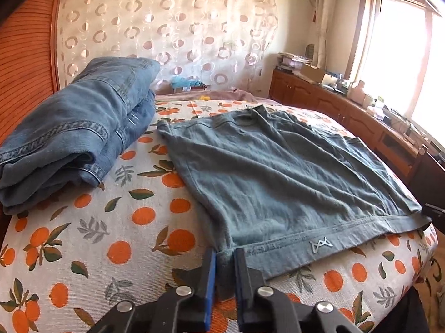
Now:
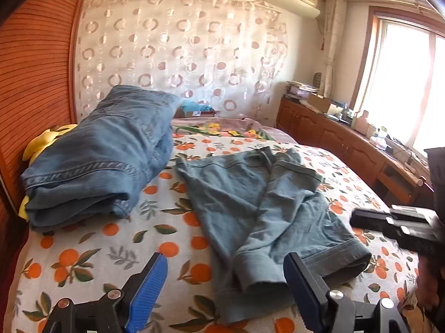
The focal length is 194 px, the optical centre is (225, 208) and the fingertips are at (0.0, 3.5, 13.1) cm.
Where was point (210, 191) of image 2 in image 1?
[194, 148]
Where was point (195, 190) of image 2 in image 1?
[178, 149]
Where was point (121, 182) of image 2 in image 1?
[84, 140]
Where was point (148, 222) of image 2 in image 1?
[123, 188]
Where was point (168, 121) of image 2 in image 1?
[146, 84]
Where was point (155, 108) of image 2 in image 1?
[130, 69]
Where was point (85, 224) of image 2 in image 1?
[58, 199]
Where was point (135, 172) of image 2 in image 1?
[103, 131]
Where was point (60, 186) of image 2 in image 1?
[24, 158]
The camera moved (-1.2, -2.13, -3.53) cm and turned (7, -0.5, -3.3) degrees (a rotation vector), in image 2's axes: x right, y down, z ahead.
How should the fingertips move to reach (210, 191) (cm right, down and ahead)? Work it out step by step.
Match in image 1: (194, 148)
Lens distortion: too large to triangulate
Depth by eye ≈ 25.3 cm
Right of the camera = (x − centre x) × depth / focal length = (210 − 225) × 25.3 / 194 = -2.0 cm
Down from the camera = (y − centre y) × depth / focal length = (191 − 208) × 25.3 / 194 = -2.2 cm
Offset = (right, down, depth) − fingertips = (-2.0, -2.2, 25.3) − (0.0, 3.5, 13.1) = (-2.0, -5.7, 12.2) cm
Would closing now pinch that exact spot? no
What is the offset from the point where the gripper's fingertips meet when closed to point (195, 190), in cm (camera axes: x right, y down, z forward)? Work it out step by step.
Match in image 1: (178, 149)
Lens distortion: too large to triangulate
Depth by eye ≈ 26.0 cm
Right of the camera = (x − centre x) × depth / focal length = (195 − 225) × 26.0 / 194 = -4.0 cm
Down from the camera = (y − centre y) × depth / focal length = (190 − 208) × 26.0 / 194 = -2.4 cm
Offset = (right, down, depth) − fingertips = (-4.0, -2.4, 26.0) − (0.0, 3.5, 13.1) = (-4.0, -5.9, 12.9) cm
Would closing now pinch that exact spot? no
